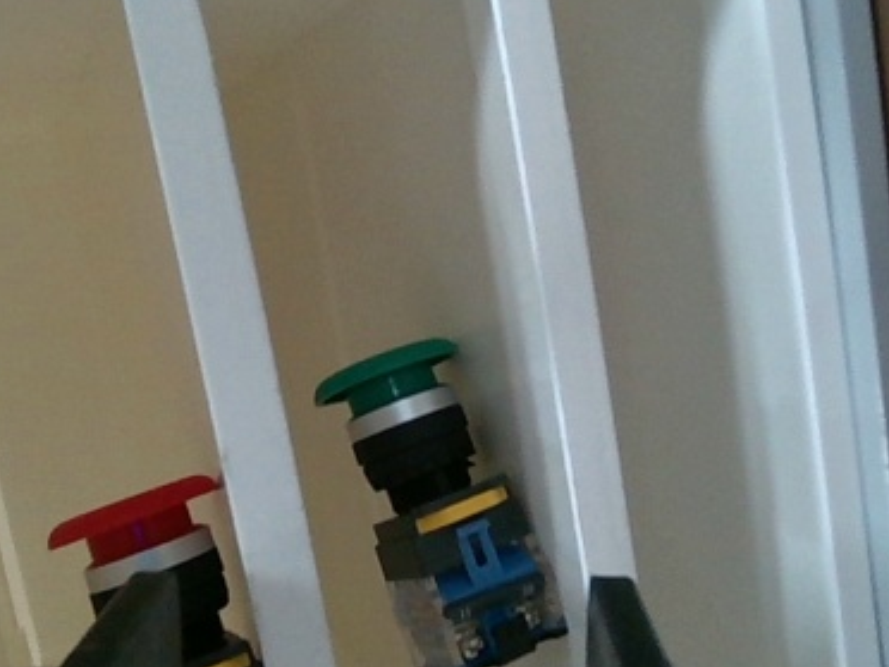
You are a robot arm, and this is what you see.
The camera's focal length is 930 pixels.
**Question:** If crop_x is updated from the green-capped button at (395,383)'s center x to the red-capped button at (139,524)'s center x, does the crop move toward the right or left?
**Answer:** left

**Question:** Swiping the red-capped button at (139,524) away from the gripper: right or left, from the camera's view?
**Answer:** left

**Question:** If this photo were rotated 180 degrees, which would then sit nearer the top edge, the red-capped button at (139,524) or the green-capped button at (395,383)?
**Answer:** the red-capped button

